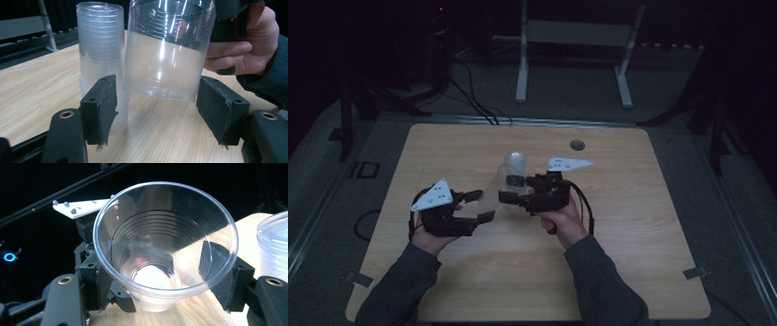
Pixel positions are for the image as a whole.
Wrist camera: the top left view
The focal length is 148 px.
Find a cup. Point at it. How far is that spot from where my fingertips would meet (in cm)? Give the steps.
Where the fingertips would meet: at (156, 91), depth ≈ 11.4 cm
Cup: at (168, 50), depth ≈ 10.4 cm
Ahead = object depth - fingertip depth = 10.4 - 11.4 = -1.0 cm
Right of the fingertips ≈ 0.7 cm
Down from the fingertips ≈ -2.9 cm
Distance = √(ahead² + right² + down²) = √((-1.0)² + 0.7² + (-2.9)²) = 3.1 cm
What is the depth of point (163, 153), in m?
0.22
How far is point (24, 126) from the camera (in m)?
0.24
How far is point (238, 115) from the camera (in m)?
0.07
